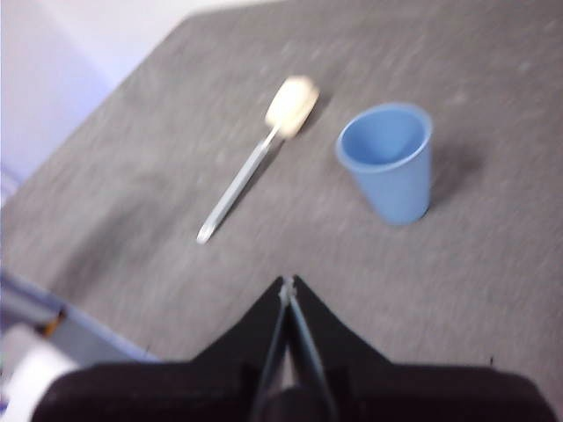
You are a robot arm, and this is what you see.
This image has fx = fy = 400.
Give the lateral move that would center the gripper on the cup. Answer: Estimate: 9.8 cm to the right.
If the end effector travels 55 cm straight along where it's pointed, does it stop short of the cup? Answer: No
